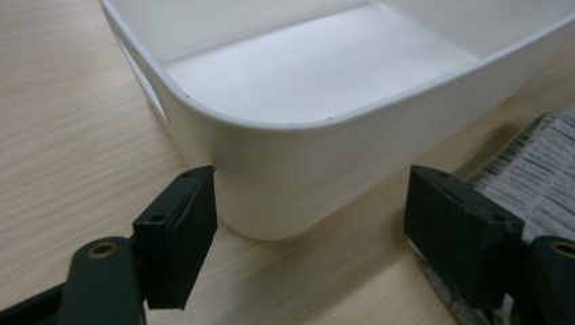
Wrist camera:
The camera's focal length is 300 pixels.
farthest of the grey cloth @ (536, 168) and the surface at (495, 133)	The surface at (495, 133)
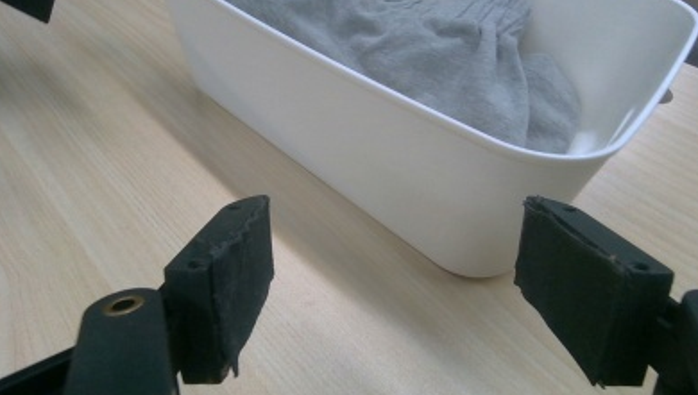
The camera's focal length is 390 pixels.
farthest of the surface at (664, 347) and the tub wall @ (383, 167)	The tub wall @ (383, 167)
